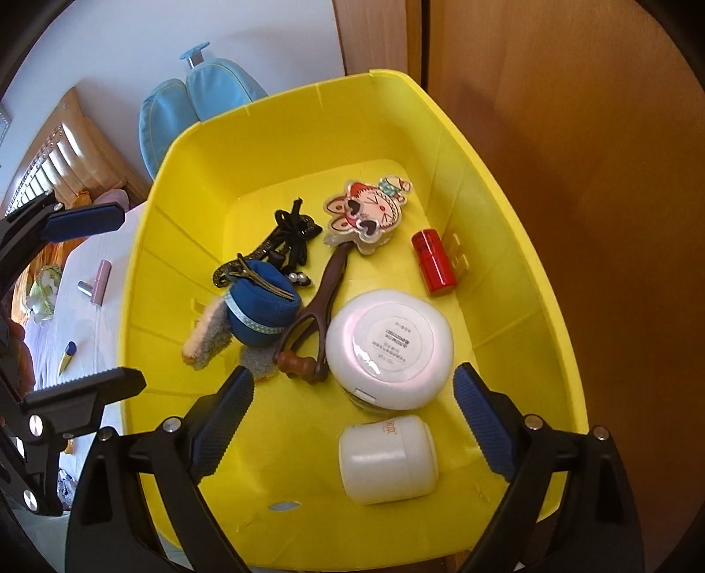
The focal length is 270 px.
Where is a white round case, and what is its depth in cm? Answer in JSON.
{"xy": [390, 344], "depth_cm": 16.4}
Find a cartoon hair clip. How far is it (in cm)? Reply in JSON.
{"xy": [368, 211], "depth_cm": 23.1}
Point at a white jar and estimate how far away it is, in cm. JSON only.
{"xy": [388, 459], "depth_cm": 13.7}
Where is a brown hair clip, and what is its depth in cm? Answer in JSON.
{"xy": [321, 300], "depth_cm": 21.1}
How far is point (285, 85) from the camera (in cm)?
79.9
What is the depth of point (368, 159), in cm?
29.3
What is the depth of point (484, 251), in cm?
15.6
